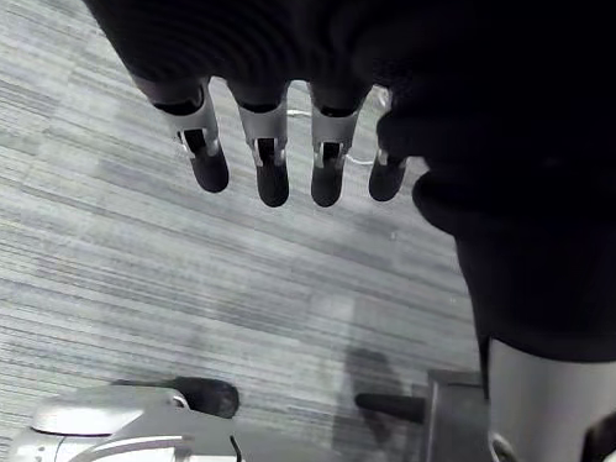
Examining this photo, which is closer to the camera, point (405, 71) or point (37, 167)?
point (405, 71)

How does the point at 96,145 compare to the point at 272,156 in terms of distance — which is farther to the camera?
the point at 96,145

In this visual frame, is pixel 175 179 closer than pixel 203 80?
No

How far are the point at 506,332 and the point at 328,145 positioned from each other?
0.105 m

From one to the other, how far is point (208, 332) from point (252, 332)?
6.7 centimetres

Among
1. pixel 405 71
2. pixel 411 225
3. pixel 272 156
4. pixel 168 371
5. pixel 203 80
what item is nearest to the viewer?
pixel 405 71

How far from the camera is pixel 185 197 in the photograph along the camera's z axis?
627mm

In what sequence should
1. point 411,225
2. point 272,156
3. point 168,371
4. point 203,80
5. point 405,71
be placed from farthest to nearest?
point 411,225 → point 168,371 → point 272,156 → point 203,80 → point 405,71

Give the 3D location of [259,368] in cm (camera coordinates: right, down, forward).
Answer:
(-7.5, 22.0, 59.8)

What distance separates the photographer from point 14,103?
0.593m

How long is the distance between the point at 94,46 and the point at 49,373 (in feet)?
1.624

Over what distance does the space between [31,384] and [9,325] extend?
3.30 inches

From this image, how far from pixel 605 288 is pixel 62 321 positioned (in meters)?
0.637

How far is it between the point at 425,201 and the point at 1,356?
64.1 cm

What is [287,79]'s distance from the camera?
0.086 m

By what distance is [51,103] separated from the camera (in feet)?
1.991

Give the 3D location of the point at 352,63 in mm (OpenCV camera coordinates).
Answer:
(8, -29, 65)

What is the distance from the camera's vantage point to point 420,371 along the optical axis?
2.194ft

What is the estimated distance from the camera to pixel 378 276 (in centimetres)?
68.8

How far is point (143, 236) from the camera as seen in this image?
597 millimetres

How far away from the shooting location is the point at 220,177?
169 millimetres

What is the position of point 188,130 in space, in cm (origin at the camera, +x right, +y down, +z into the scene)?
(-4.0, -3.4, 13.3)

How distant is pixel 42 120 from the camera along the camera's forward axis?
598mm
